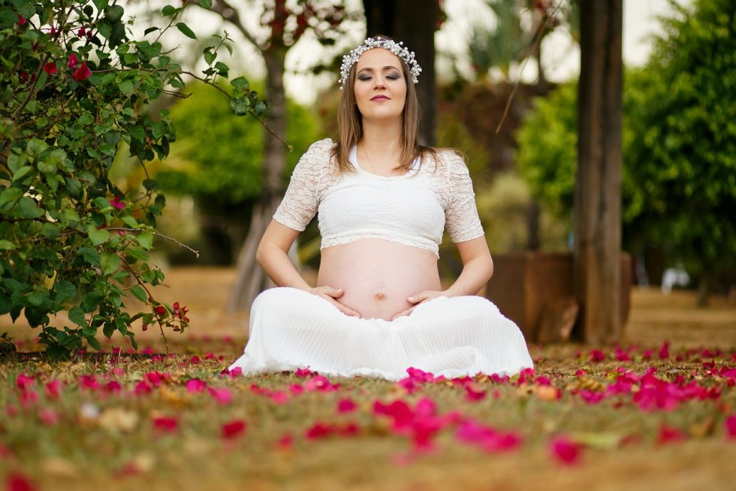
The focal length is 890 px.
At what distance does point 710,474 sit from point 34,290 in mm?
2622

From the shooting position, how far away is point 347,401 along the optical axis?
2.54 metres

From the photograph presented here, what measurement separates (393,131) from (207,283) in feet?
39.1

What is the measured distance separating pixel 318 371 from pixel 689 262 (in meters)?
11.6

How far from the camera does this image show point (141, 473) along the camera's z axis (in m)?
1.96

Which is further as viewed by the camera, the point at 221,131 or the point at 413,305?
the point at 221,131

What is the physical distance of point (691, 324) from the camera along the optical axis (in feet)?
32.3

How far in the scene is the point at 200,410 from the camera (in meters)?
2.56

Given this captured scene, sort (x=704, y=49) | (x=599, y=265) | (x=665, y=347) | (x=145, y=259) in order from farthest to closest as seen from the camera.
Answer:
(x=704, y=49), (x=599, y=265), (x=665, y=347), (x=145, y=259)

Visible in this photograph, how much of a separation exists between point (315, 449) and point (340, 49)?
6.05 metres

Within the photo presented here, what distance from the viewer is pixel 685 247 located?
1353 cm

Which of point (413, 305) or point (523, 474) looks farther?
point (413, 305)

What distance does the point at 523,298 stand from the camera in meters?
7.23

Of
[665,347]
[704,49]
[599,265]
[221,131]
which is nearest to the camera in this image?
[665,347]

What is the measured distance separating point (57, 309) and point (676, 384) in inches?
96.4

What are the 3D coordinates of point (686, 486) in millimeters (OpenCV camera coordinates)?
(666, 503, 1849)

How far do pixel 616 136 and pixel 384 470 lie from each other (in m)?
5.44

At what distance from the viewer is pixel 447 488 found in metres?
1.83

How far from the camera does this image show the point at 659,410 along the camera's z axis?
8.62 ft

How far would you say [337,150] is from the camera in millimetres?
4141

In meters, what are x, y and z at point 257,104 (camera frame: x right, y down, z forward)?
(-0.52, -0.66, 4.18)

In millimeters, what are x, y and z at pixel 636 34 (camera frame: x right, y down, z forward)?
(3652, -2870, 12039)
